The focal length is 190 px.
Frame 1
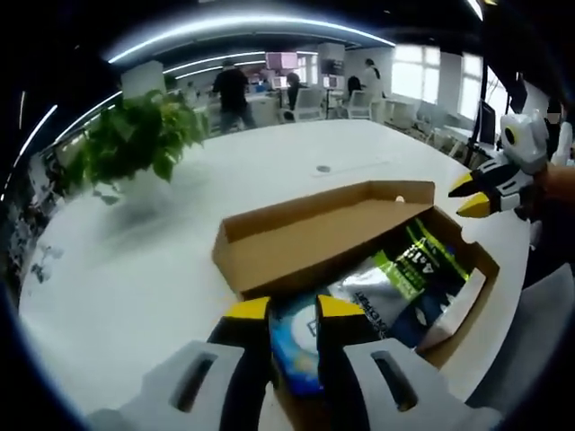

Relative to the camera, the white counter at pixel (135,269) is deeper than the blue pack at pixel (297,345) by four inches.
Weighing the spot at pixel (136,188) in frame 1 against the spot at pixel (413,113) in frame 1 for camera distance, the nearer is the spot at pixel (136,188) in frame 1.
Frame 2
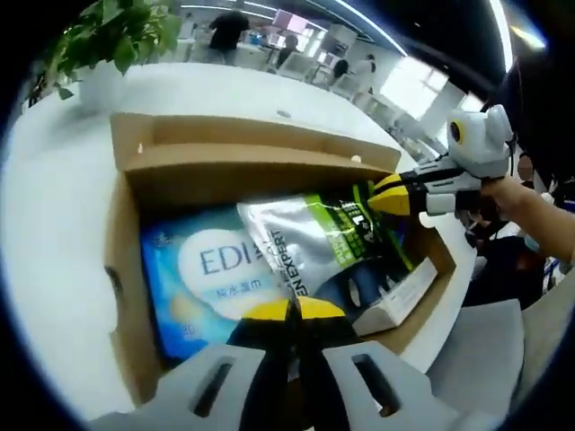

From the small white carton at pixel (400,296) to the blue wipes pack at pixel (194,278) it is six inches.
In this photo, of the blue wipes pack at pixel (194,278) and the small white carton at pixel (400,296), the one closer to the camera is the blue wipes pack.
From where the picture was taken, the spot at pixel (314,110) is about twenty-two inches away.
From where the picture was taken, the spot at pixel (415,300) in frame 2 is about five inches away.
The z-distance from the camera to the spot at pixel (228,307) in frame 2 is four inches.
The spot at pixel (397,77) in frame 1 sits one hundred forty inches from the camera.
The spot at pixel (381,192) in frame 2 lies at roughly eight inches from the camera.
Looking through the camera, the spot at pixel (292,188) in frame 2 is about seven inches away.
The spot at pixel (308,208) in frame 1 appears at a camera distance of thirteen inches.
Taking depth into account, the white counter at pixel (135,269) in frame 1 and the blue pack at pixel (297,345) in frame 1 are thirteen inches apart.
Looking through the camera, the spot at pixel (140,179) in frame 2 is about three inches away.
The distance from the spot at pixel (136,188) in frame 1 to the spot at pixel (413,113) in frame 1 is two hundred six inches.
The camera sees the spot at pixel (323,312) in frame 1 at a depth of three inches.
